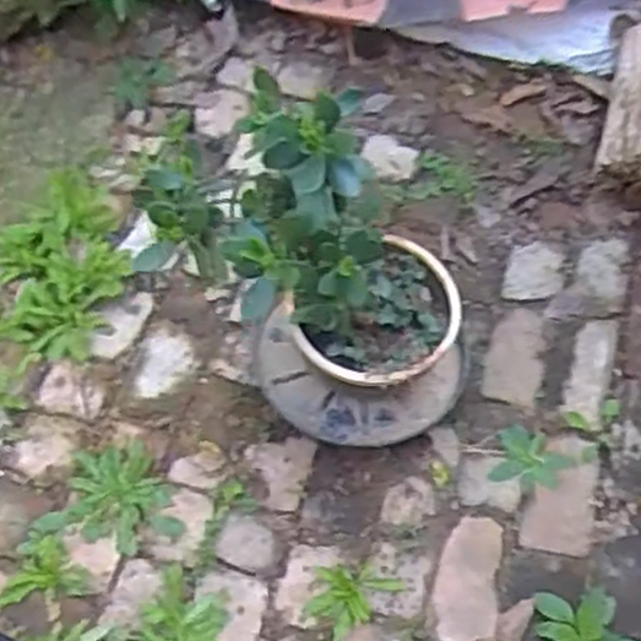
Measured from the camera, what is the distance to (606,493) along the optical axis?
4.819 feet

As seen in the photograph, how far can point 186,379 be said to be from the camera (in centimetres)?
160.2

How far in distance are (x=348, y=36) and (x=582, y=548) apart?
1.274m

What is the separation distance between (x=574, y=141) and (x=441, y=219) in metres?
0.358

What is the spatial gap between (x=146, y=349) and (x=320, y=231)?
613 mm

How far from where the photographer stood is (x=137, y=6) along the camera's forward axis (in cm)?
201.1

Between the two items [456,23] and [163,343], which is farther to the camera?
[456,23]

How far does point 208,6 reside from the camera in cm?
205.4

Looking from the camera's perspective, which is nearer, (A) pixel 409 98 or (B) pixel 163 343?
(B) pixel 163 343

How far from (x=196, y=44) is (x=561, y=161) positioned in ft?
2.768

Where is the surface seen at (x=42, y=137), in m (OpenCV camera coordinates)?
(-0.554, -0.363, 1.851)

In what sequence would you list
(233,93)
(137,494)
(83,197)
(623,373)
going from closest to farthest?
1. (137,494)
2. (623,373)
3. (83,197)
4. (233,93)

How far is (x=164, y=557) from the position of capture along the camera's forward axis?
4.640 feet

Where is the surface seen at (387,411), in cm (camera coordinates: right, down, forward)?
(11.2, 15.1, 149.8)

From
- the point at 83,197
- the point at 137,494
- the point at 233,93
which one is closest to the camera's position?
the point at 137,494

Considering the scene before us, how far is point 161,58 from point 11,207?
0.521 meters

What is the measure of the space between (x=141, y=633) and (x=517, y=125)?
4.399 ft

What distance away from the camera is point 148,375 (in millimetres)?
1610

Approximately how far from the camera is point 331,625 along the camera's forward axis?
136.4 cm

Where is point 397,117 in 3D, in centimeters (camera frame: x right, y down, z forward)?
(17.2, -45.1, 202.8)

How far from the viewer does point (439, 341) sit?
139.0 centimetres

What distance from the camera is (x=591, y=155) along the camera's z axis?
6.334 ft
